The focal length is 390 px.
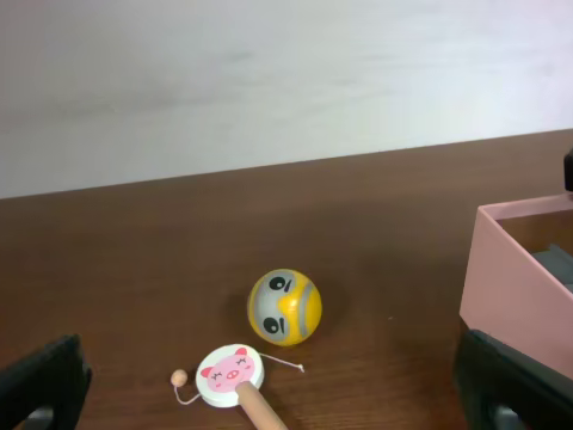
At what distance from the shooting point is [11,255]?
18.92 inches

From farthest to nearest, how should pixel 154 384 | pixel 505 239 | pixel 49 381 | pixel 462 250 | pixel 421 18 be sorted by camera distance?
pixel 421 18, pixel 462 250, pixel 154 384, pixel 505 239, pixel 49 381

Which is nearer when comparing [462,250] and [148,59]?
[462,250]

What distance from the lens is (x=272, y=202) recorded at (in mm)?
528

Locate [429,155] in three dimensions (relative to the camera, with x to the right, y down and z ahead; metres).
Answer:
(0.218, -0.090, 0.600)

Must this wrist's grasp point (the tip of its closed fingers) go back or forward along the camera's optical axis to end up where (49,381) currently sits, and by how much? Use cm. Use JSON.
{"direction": "back", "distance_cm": 1.7}

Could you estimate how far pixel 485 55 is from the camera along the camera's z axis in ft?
1.869

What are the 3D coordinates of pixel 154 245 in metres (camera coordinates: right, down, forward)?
(-0.160, 0.037, 0.466)

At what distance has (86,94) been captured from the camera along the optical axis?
1.880ft

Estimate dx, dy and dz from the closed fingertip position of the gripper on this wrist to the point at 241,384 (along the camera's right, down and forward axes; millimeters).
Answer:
(-28, 85, 176)

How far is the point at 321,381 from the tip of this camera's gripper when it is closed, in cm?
20.6

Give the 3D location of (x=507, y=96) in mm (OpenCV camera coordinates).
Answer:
(340, -183, 602)

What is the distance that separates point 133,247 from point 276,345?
245 millimetres

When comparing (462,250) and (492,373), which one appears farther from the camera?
(462,250)

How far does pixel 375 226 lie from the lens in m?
0.447

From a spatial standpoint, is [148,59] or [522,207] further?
[148,59]

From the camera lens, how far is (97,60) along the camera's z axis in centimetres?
55.0

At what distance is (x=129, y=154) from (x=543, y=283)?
0.586 m

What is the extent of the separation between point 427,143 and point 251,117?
28.8 centimetres

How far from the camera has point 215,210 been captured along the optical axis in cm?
52.6

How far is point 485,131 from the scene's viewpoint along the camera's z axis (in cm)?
62.9

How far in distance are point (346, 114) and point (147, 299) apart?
40.3 centimetres

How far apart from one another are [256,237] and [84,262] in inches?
8.06

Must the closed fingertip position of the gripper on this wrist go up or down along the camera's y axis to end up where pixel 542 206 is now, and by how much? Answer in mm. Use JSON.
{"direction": "up", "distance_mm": 40}

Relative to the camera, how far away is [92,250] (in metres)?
0.470

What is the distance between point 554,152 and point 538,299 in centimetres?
44.7

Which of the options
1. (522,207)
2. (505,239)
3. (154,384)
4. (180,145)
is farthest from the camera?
(180,145)
